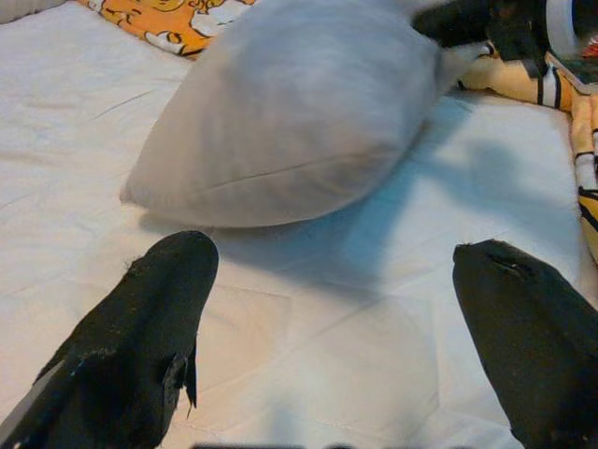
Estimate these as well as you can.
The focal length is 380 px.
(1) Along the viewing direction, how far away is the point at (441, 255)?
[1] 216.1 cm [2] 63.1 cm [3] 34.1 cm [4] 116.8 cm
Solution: [3]
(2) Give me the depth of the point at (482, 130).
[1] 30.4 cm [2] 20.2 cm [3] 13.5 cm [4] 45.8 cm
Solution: [4]
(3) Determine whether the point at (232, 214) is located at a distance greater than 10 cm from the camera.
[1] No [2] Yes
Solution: [2]
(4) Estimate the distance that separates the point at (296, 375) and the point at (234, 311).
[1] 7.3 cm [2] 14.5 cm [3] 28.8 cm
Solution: [1]
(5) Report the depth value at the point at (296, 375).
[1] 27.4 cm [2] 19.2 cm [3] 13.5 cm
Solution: [1]
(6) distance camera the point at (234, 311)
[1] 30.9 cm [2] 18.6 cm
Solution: [1]
